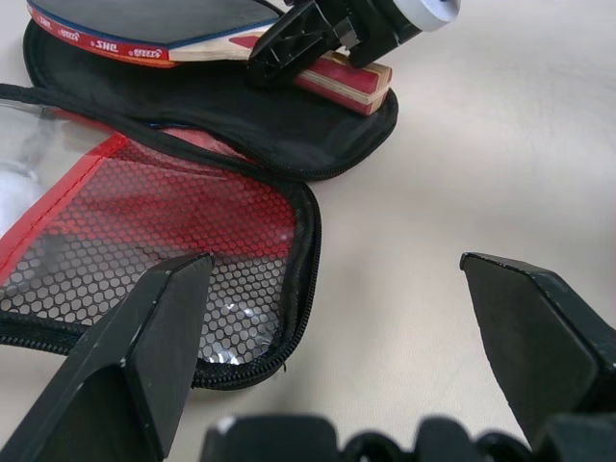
The straight-line distance between the case near (242,115) and the point at (115,51) is 7.6 cm.
As the crow flies, the point at (283,388) to the point at (188,124) is 14.1 cm.
The Euclidean distance from the point at (242,345) to the point at (404,240) measures 9.2 cm.
